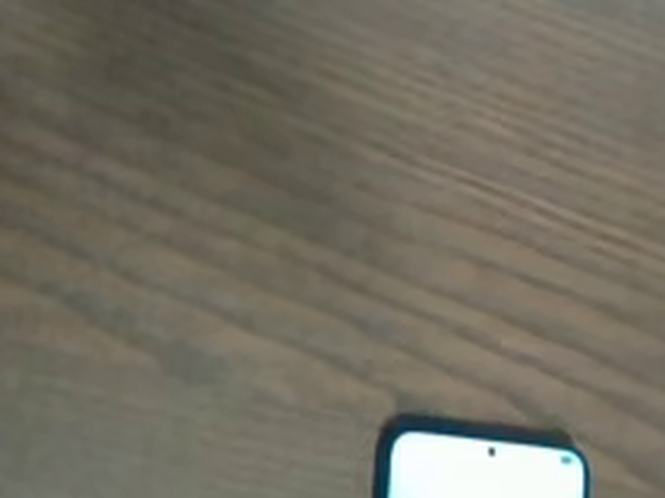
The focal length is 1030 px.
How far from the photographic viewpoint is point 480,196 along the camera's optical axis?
0.37 metres

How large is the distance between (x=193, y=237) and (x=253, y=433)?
6.3 cm

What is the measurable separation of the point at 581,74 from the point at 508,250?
0.08m

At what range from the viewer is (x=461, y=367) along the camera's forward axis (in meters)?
0.35

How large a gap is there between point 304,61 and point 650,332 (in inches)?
6.28

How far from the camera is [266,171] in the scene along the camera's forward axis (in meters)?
0.33

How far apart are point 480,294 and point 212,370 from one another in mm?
100

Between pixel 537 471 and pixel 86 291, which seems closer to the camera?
pixel 86 291

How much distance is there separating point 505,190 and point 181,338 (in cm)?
13.1

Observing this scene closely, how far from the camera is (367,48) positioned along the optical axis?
359mm

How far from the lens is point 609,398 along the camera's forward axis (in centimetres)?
37.2

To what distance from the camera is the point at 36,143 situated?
303 millimetres

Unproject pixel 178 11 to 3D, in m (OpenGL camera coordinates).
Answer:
(-0.051, 0.076, -0.332)

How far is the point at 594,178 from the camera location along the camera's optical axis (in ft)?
1.28

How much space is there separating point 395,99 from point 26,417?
0.17 m

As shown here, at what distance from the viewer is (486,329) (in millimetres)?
356

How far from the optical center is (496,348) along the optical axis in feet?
1.17

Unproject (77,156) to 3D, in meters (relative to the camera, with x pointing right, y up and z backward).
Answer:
(-0.079, 0.028, -0.308)

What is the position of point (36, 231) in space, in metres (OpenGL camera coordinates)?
(-0.089, 0.005, -0.298)
